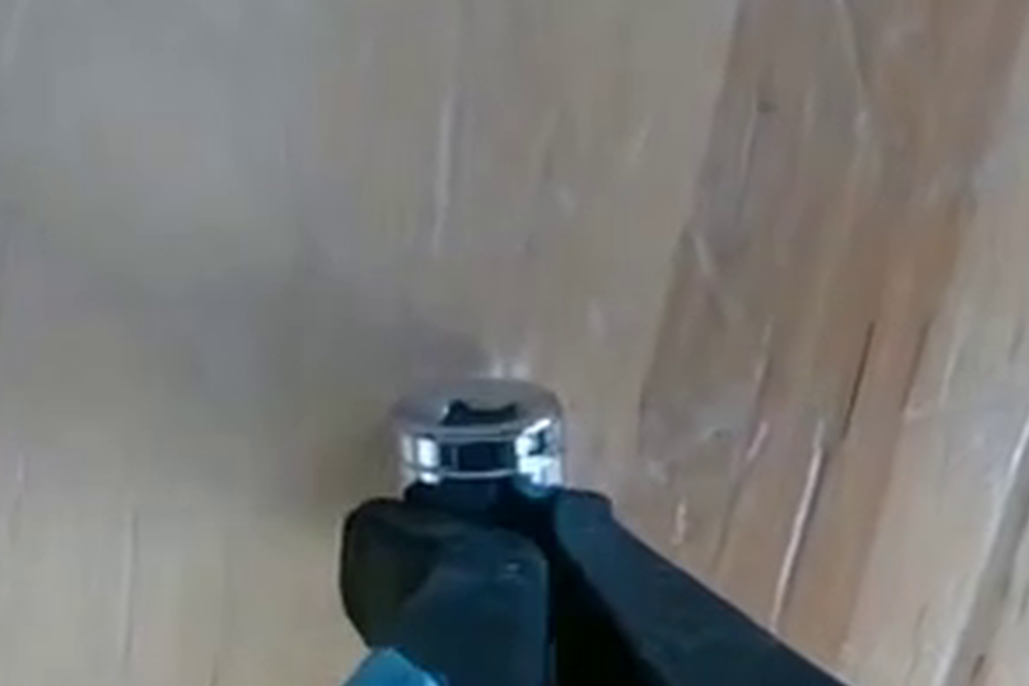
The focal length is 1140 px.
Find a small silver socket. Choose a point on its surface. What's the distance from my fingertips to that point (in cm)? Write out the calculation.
Where the fingertips would meet: at (549, 550), depth ≈ 10.9 cm
Small silver socket: at (474, 435), depth ≈ 10.5 cm
Forward = object depth − fingertip depth = 10.5 − 10.9 = -0.4 cm
Right of the fingertips ≈ -0.7 cm
Down from the fingertips ≈ -1.1 cm
Distance = √(forward² + right² + down²) = √((-0.4)² + (-0.7)² + (-1.1)²) = 1.4 cm
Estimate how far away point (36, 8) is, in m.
0.102
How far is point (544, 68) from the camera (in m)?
0.107
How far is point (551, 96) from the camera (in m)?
0.108
